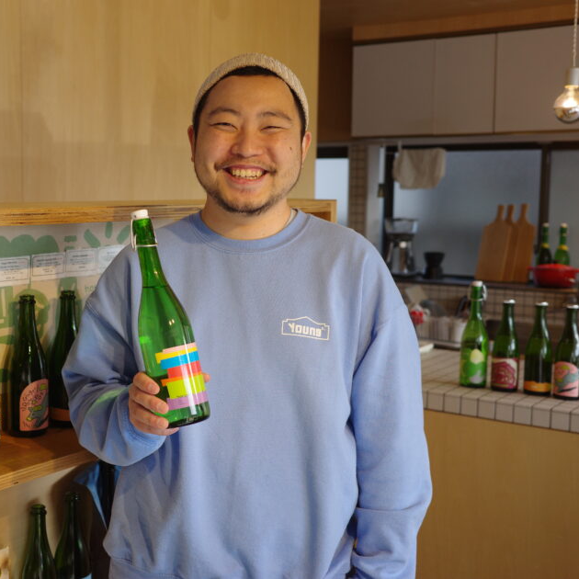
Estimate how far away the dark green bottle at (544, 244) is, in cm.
511.1
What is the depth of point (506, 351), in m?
2.765
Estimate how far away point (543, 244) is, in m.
5.071
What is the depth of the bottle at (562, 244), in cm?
505.5
